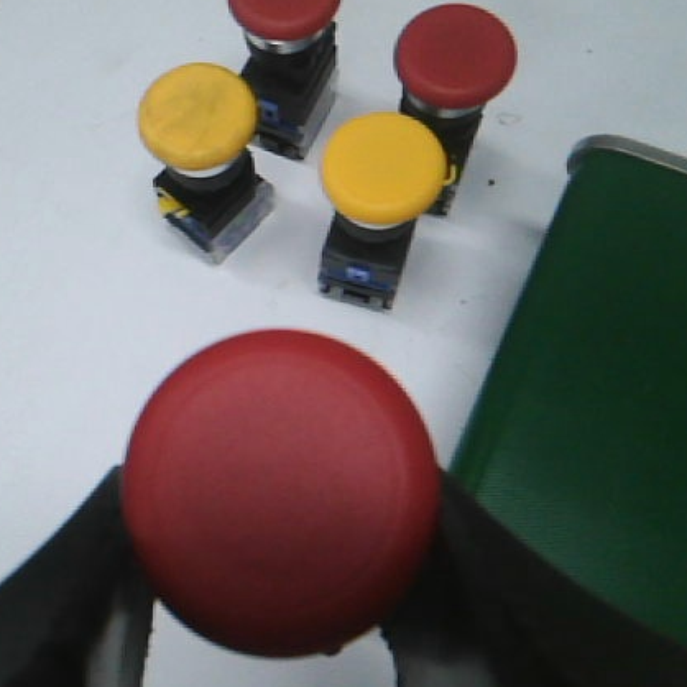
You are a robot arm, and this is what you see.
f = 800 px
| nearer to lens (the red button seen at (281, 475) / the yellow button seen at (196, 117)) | red button |
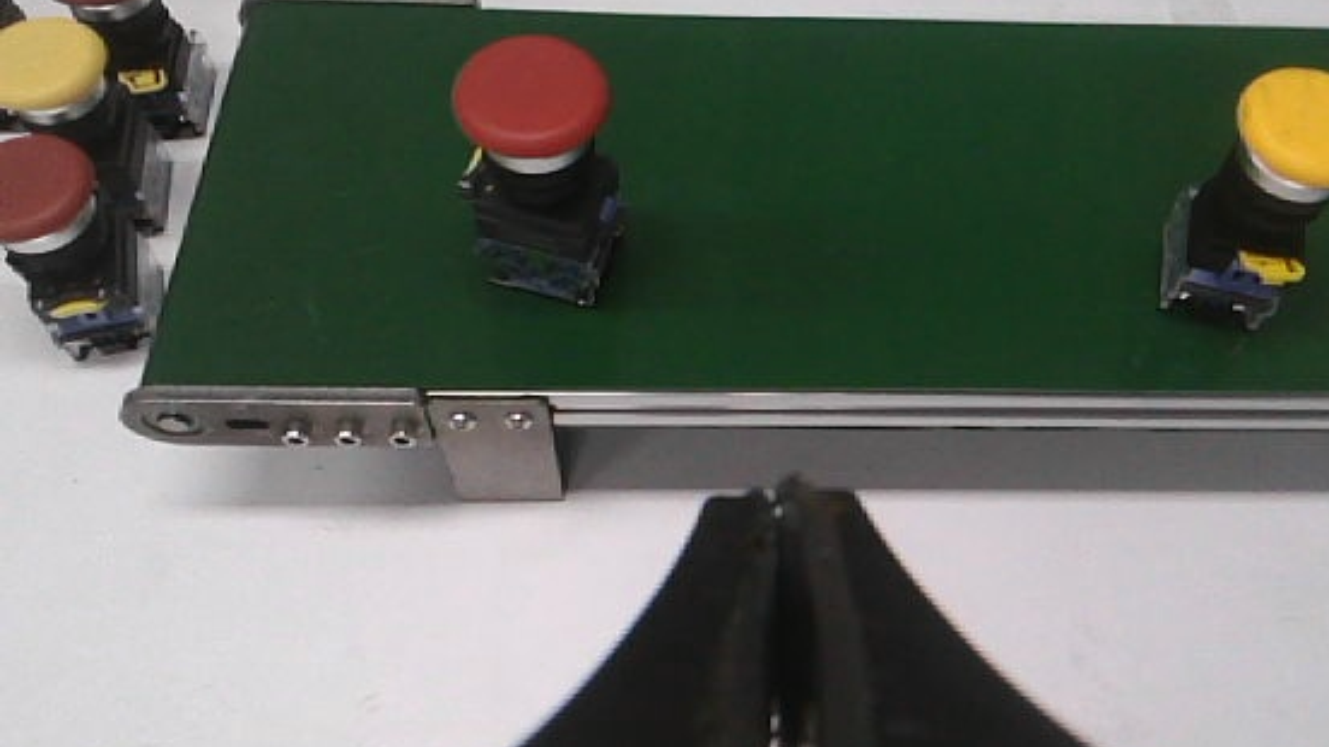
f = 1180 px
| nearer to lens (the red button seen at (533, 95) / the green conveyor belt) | red button |
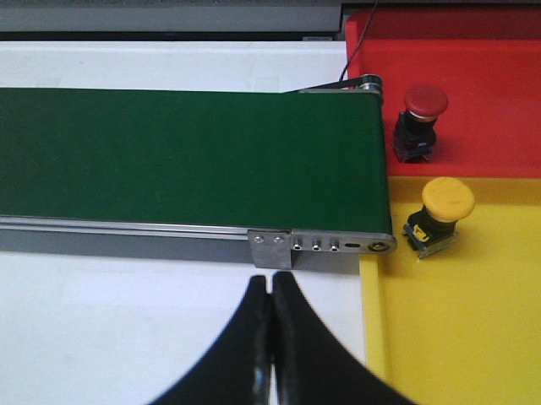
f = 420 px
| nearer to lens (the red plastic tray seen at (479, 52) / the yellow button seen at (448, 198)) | yellow button |
